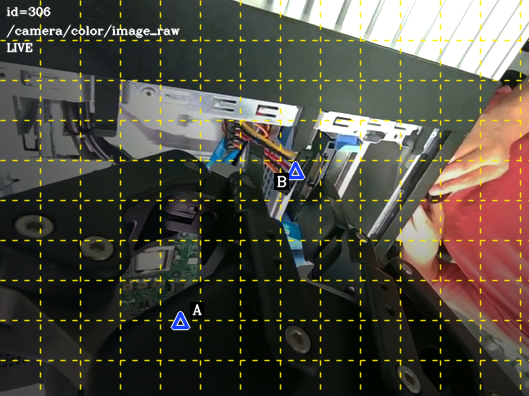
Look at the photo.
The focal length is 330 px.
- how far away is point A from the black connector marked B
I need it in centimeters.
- Estimated: 11.0 cm.
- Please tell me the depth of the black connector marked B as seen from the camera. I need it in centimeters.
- 16.4 cm or so.
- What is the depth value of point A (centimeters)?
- It's roughly 6.6 cm from the lens.
